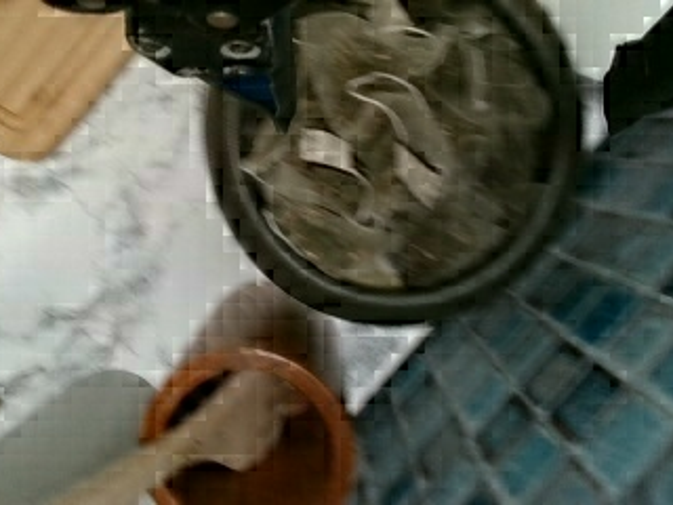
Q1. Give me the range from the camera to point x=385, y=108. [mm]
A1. ~224 mm

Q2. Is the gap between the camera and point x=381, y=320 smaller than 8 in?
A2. nope

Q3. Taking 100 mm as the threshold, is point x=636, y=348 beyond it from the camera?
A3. yep

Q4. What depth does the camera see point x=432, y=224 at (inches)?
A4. ~10.1 in

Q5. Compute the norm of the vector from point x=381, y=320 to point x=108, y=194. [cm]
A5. ~21.4 cm

